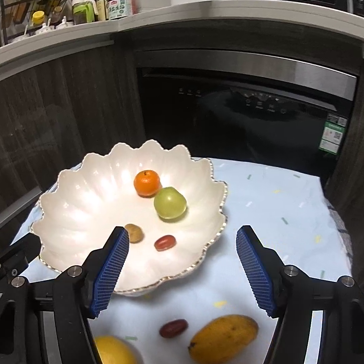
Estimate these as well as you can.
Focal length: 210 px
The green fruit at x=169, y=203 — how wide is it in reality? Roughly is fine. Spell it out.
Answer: forty-five millimetres
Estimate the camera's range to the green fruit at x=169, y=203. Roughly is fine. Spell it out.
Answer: two hundred eighty-eight millimetres
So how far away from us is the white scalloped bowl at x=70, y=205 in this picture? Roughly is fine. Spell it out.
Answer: three hundred seventeen millimetres
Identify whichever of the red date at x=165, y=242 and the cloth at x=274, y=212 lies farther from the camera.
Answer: the cloth
